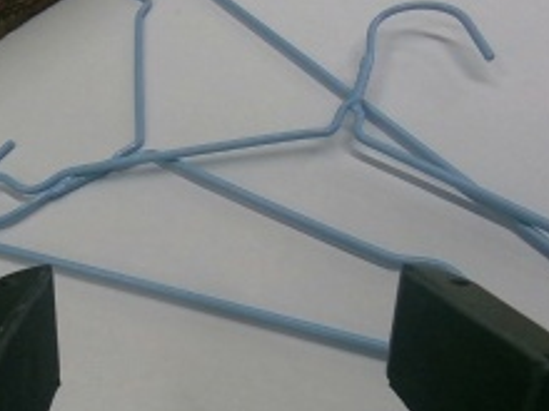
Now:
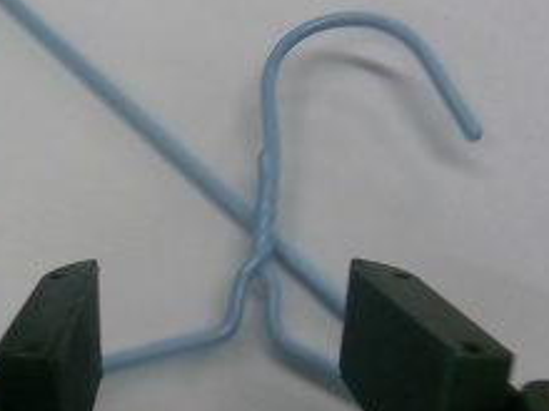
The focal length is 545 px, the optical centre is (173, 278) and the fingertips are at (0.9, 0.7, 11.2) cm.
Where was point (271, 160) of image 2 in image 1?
[368, 59]
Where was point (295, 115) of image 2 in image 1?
[385, 55]
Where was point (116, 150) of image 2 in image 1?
[274, 63]
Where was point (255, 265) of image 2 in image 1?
[349, 103]
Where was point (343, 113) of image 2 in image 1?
[414, 54]
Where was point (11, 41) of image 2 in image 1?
[217, 16]
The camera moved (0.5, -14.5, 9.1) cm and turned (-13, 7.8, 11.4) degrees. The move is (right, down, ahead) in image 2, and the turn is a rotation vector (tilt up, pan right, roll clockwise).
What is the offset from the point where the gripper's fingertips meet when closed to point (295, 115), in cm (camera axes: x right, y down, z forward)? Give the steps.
Same point in image 1: (385, 55)
Lens distortion: small
With the camera's turn undone = (385, 55) rotated by (13, -7.8, -11.4) degrees = (261, -130)
Shift in y = -130 - 115 = -245 px
Pixels from centre = -130 - 278 = -408 px
Depth = (focal length * move down - pixels from centre * move ahead) / shift = (545 * (-14.5) - (-408) * 9.1) / (-245) = (-7902.5 - (-3712.8)) / (-245) = -4189.7 / (-245) = 17.1 cm
Right of the camera = (x - centre x) * depth / focal length = (295 - 173) * 17.1 / 545 = 3.8 cm
Down from the camera = (y - centre y) * depth / focal length = (115 - 278) * 17.1 / 545 = -5.1 cm
Offset = (right, down, depth) - fingertips = (3.8, -5.1, 17.1) - (0.9, 0.7, 11.2) = (2.9, -5.8, 5.9) cm
Between the fingers? no
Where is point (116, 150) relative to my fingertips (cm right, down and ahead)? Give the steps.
Same point in image 1: (274, 63)
Lens distortion: small
With the camera's turn undone = (274, 63) rotated by (13, -7.8, -11.4) degrees = (144, -104)
Shift in y = -104 - 150 = -254 px
Pixels from centre = -104 - 278 = -382 px
Depth = (focal length * move down - pixels from centre * move ahead) / shift = (545 * (-14.5) - (-382) * 9.1) / (-254) = (-7902.5 - (-3476.2)) / (-254) = -4426.3 / (-254) = 17.4 cm
Right of the camera = (x - centre x) * depth / focal length = (116 - 173) * 17.4 / 545 = -1.8 cm
Down from the camera = (y - centre y) * depth / focal length = (150 - 278) * 17.4 / 545 = -4.1 cm
Offset = (right, down, depth) - fingertips = (-1.8, -4.1, 17.4) - (0.9, 0.7, 11.2) = (-2.7, -4.8, 6.2) cm
Between the fingers? no
